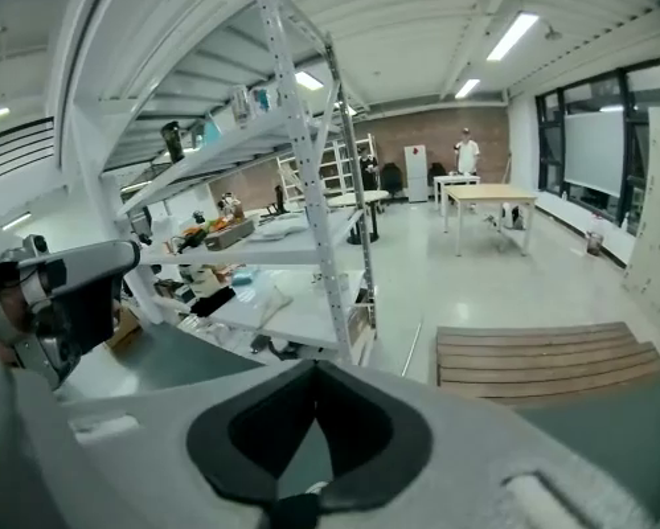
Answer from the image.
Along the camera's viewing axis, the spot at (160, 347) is 4.3 feet out.
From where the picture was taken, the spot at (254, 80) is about 2.7 feet away.
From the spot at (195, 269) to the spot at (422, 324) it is 6.7 feet.
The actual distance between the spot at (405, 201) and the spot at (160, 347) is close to 19.7 feet.
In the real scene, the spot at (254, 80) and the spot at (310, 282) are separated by 4.2 feet, point to point.
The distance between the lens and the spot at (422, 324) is 5.2 feet.
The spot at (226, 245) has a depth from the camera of 2.7 feet.
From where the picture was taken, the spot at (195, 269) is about 5.3 feet away.
